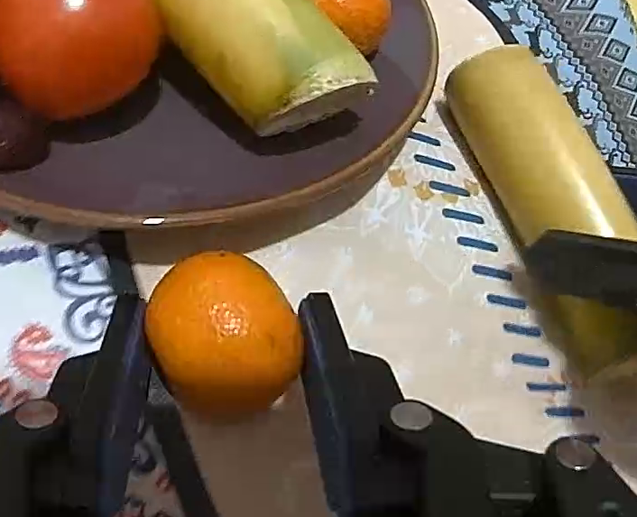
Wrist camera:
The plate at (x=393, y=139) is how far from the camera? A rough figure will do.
15 cm
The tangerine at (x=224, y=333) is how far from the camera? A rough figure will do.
10 cm
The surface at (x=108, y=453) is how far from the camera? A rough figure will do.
7 cm
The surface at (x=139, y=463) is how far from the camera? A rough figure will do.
11 cm
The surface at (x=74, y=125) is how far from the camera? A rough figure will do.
14 cm
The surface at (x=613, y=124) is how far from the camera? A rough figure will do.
21 cm
